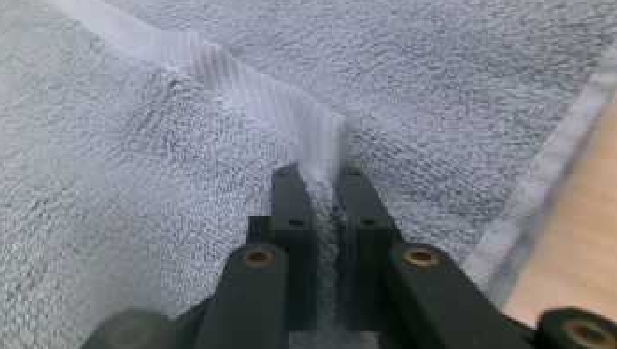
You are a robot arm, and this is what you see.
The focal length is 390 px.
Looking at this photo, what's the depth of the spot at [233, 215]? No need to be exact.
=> Roughly 10 cm
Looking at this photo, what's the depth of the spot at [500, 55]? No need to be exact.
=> Roughly 10 cm
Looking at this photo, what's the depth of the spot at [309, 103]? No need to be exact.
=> Roughly 11 cm
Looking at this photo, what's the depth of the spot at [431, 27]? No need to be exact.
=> Roughly 12 cm
